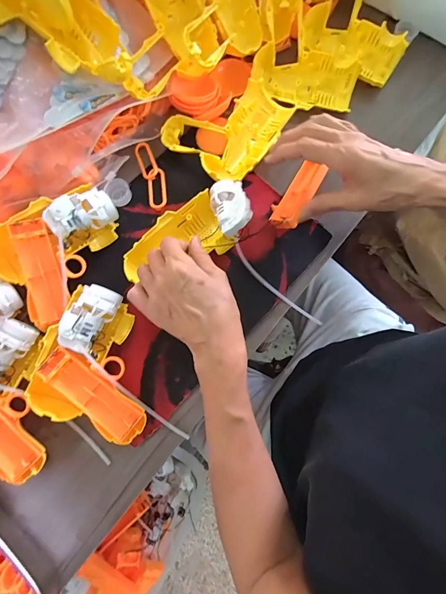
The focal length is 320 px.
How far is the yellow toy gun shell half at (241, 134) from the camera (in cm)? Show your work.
Edge pixels: (261, 85), (203, 169)
True span ≈ 12.6 cm
Span in pixels = sqrt((261 - 203)^2 + (169 - 85)^2) = 102 px
Distance = focal length * true span / span in pixels = 320 * 12.6 / 102 = 39.5 cm
